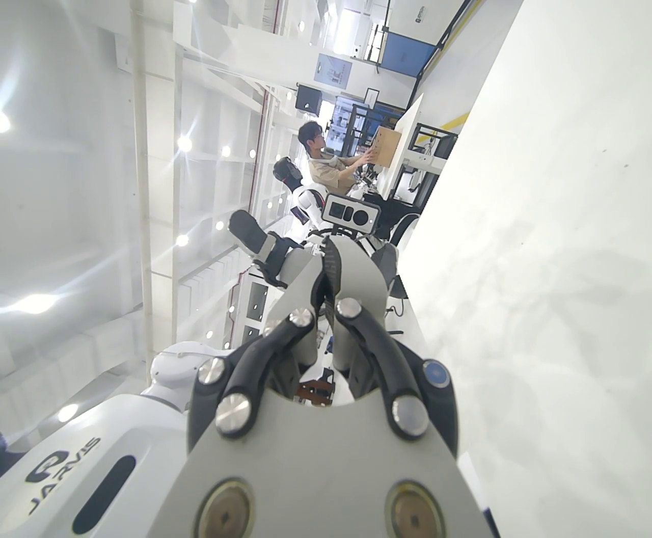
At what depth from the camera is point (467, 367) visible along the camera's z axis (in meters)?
0.27

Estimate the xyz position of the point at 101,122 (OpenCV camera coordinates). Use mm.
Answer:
(-2841, -1540, 2661)

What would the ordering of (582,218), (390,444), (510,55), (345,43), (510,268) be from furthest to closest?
1. (345,43)
2. (510,55)
3. (510,268)
4. (582,218)
5. (390,444)

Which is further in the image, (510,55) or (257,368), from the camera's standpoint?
(510,55)

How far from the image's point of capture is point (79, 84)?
239.5 centimetres

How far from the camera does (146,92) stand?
2.86 metres

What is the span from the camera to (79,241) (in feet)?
9.07

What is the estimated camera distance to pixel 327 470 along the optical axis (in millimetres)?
47

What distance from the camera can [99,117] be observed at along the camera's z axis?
2637 millimetres

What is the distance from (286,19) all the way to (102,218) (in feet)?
13.67

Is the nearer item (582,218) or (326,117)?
(582,218)

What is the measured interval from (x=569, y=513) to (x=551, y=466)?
2.3cm

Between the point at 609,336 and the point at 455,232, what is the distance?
0.25m

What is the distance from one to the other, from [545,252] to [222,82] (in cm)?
491.1

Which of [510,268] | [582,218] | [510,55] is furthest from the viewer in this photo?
[510,55]

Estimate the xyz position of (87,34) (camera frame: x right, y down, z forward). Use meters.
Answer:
(-2.688, -2.304, 2.341)

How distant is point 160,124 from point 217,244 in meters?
2.19

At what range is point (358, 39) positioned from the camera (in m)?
4.23

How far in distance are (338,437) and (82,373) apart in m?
4.90

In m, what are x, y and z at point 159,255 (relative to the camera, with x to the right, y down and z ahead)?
(-2.732, 0.041, 3.384)

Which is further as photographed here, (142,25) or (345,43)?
(345,43)

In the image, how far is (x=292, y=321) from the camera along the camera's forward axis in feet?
0.27

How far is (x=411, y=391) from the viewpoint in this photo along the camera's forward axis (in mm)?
60
